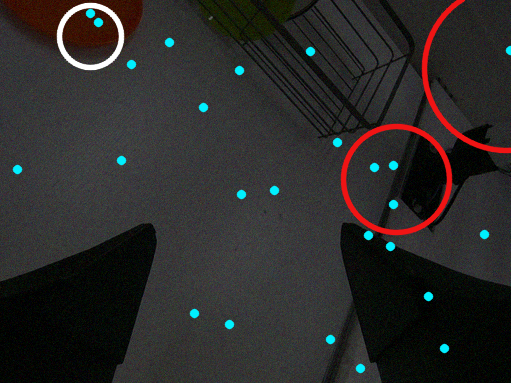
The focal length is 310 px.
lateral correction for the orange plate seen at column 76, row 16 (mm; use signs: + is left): +199
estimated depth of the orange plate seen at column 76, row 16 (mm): 350
